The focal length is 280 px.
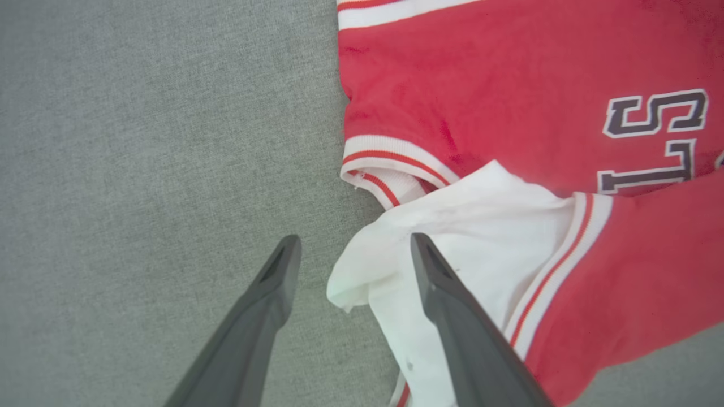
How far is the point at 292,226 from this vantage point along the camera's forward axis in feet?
0.499

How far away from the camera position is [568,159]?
0.145 meters

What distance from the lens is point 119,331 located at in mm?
159

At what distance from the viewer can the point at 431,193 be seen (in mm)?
133

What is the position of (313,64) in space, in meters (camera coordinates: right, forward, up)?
(-0.027, 0.154, 0.074)

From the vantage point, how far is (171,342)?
0.513ft

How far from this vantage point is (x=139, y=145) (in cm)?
16.0

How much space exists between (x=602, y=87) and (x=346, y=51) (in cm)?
14.1

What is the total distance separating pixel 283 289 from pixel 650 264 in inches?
7.45

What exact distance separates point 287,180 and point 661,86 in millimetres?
213

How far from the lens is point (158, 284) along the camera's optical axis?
157mm

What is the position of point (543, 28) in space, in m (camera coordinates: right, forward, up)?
(0.100, 0.147, 0.092)

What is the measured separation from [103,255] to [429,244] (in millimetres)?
190

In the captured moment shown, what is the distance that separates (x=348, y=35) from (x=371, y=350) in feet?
0.568

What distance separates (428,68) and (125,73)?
0.596 feet

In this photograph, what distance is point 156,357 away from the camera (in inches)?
6.18

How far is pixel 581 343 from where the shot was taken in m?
0.142

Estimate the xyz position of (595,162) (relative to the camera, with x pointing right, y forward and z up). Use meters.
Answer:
(0.126, 0.145, 0.018)
